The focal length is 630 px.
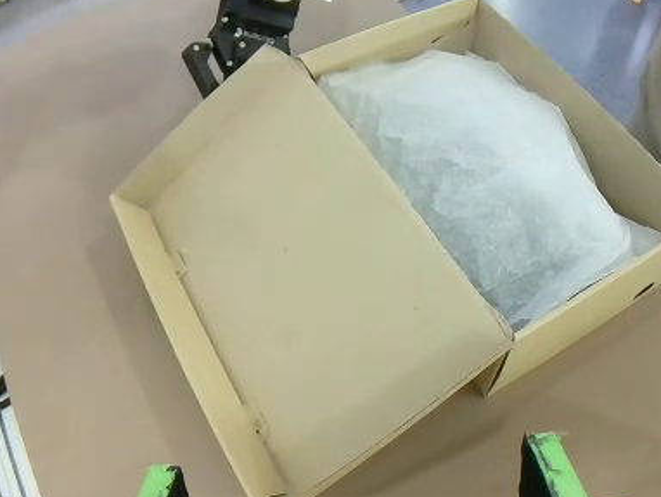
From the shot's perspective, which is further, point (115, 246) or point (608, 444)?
point (115, 246)

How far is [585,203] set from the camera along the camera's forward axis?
1.481 ft

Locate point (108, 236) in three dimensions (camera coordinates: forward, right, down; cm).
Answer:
(63.6, -23.4, -1.3)

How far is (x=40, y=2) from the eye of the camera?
7.523ft

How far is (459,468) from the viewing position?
17.80 inches

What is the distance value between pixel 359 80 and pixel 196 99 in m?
0.253

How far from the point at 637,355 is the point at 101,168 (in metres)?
0.589

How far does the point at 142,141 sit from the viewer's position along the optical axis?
0.703 meters

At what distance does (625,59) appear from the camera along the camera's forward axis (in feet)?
5.762

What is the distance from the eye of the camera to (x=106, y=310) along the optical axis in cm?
58.8

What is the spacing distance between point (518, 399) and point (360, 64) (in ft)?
1.071

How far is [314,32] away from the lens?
2.448 feet

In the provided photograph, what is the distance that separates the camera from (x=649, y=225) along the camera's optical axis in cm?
45.9

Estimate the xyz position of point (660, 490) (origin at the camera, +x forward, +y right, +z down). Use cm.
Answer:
(40.7, 24.8, 18.2)

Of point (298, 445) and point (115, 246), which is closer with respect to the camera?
point (298, 445)

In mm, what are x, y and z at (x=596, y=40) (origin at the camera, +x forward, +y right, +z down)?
(1825, 843, -668)

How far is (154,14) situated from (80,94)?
0.165 meters

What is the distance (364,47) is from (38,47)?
1.925ft

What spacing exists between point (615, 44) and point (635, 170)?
1.612 metres

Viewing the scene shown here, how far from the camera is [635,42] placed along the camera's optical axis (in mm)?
1791
